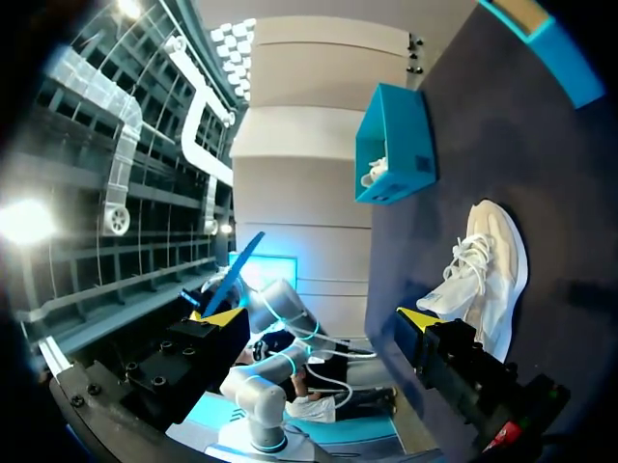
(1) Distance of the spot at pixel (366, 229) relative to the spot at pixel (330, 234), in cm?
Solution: 39
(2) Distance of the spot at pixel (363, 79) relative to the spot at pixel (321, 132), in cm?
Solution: 84
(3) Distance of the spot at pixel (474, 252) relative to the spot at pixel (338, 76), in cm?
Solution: 225
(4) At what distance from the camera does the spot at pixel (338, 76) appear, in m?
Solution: 1.66
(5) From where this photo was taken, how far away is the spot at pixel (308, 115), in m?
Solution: 1.87
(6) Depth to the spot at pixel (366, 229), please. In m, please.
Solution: 2.13
